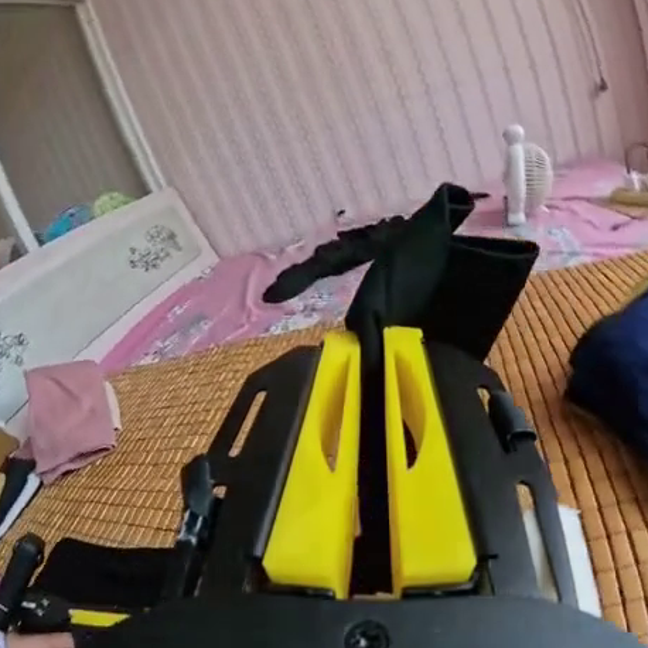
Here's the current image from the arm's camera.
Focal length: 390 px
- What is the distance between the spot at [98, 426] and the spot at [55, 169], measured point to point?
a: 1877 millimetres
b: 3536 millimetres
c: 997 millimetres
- a
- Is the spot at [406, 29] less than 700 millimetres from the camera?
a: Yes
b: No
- b
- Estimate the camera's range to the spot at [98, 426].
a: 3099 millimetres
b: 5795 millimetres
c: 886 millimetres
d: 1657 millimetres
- c
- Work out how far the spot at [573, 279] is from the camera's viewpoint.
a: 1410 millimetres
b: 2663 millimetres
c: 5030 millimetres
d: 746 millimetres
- d
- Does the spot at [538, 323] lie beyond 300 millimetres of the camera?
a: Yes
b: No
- a
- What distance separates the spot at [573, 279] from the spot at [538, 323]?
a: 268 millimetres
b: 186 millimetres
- b
